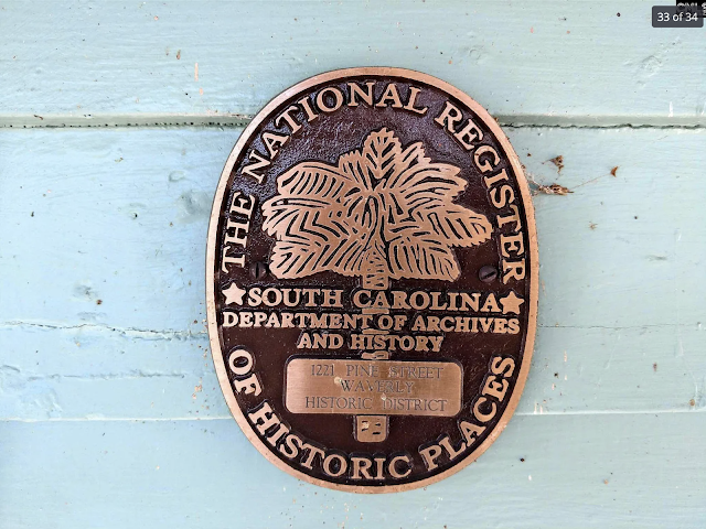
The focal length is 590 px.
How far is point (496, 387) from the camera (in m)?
0.33
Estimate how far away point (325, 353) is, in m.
0.34
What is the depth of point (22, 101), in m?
0.35
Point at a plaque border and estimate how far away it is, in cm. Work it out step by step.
Pixel: (210, 274)
Edge pixels: (355, 489), (385, 66)
Apparent size = sqrt((385 - 355)**2 + (489 - 66)**2) = 424 px
True size ~ 24.0 cm
Depth = focal length * true size / apparent size = 590 * 24.0 / 424 = 33.4 cm
